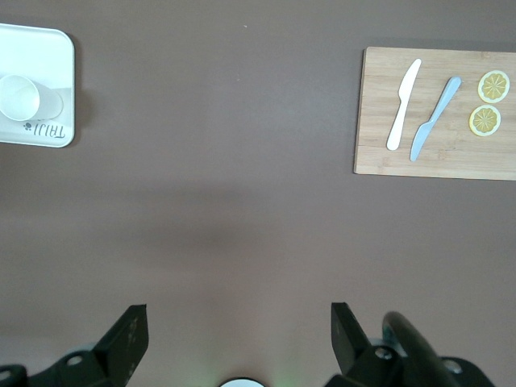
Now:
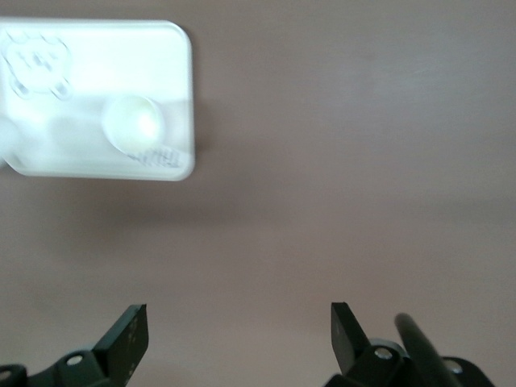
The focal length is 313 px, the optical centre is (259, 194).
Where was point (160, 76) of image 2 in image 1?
[50, 68]
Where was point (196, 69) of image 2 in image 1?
[78, 65]
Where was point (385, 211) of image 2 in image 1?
[217, 181]
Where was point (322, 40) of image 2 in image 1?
[169, 54]
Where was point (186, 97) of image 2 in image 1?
[70, 86]
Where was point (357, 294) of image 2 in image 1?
[198, 247]
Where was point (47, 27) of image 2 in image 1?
out of view
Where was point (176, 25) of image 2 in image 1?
[63, 32]
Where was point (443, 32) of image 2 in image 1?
[251, 56]
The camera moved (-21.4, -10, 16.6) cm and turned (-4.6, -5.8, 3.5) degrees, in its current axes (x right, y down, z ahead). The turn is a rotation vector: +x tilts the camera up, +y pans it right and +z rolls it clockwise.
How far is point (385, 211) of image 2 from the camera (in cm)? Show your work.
Match in image 1: (217, 181)
Lens distortion: small
Corrected for the turn = (217, 181) rotated by (4.6, 5.8, -3.5) degrees = (247, 158)
Disparity in x = 247 - 385 = -138 px
Pixels from centre = 247 - 259 = -12 px
Depth = (focal length * move right - pixels from centre * move ahead) / disparity = (313 * (-21.4) - (-12) * 16.6) / (-138) = (-6698.2 - (-199.2)) / (-138) = -6499 / (-138) = 47.1 cm
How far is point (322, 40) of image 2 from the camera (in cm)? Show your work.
Match in image 1: (169, 54)
Lens distortion: small
Corrected for the turn = (169, 54) rotated by (4.6, 5.8, -3.5) degrees = (190, 32)
Disparity in x = 190 - 322 = -132 px
Pixels from centre = 190 - 259 = -69 px
Depth = (focal length * move right - pixels from centre * move ahead) / disparity = (313 * (-21.4) - (-69) * 16.6) / (-132) = (-6698.2 - (-1145.4)) / (-132) = -5552.8 / (-132) = 42.1 cm
